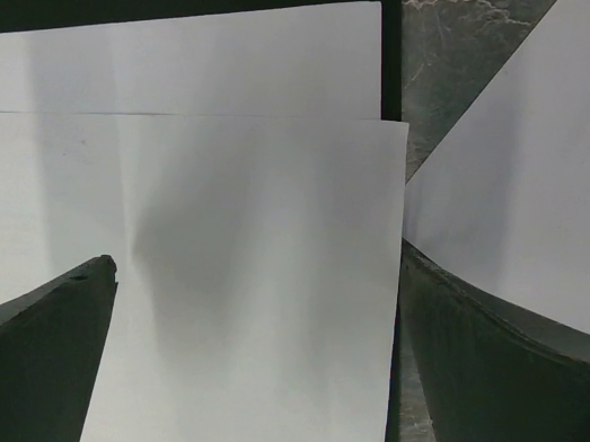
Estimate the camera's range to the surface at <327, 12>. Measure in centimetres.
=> 14.0
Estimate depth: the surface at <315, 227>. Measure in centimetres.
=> 15.5
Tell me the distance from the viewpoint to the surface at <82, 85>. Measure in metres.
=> 0.152
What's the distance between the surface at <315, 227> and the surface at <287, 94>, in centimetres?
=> 4.2
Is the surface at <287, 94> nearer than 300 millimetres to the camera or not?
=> yes
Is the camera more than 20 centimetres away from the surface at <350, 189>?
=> no
